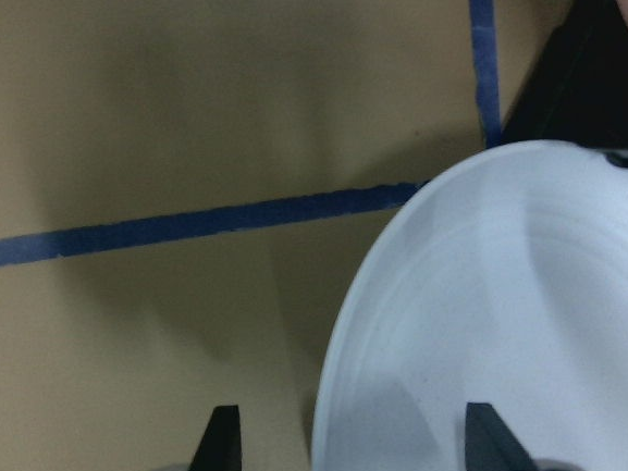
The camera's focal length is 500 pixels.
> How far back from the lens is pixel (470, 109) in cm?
roughly 20.0 cm
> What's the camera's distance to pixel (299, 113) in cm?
roughly 18.9 cm
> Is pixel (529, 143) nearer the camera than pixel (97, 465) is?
yep
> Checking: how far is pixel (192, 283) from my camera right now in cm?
roughly 19.0 cm
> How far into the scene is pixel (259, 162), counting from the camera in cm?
roughly 18.9 cm
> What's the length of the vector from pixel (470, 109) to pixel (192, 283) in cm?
roughly 12.8 cm
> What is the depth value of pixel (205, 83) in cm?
roughly 18.2 cm
